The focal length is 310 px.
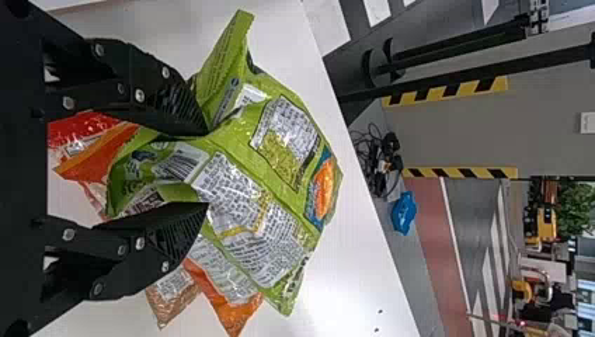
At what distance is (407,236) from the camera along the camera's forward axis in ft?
8.674

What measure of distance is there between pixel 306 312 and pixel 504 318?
8370 millimetres

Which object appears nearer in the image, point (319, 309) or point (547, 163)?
point (319, 309)

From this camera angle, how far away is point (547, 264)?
7410 millimetres

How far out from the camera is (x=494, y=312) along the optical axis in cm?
589.9

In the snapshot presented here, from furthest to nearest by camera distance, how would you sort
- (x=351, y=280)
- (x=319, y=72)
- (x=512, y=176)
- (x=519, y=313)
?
(x=519, y=313), (x=512, y=176), (x=351, y=280), (x=319, y=72)

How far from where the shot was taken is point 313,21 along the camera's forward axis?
1.677m

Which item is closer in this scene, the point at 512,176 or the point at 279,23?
the point at 279,23

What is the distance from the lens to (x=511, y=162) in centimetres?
196.2

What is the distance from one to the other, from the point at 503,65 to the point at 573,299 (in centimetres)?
1126.4

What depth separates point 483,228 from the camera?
5121 millimetres

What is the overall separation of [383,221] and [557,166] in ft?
3.669

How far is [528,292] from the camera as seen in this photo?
7.721 m

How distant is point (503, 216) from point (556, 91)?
601.5 centimetres

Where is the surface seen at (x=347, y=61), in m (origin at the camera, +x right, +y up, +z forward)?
(0.286, 0.674, 1.933)

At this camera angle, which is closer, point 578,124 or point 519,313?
point 578,124

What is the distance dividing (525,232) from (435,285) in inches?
283.81

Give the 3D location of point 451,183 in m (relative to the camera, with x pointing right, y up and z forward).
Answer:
(1.793, -0.194, 3.659)

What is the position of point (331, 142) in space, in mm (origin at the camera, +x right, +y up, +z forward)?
(55, 46, 569)

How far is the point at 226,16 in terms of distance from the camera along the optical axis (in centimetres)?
39.6

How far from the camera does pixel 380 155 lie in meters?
2.191

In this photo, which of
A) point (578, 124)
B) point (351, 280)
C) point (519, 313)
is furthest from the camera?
point (519, 313)

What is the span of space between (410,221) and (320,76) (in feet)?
7.070
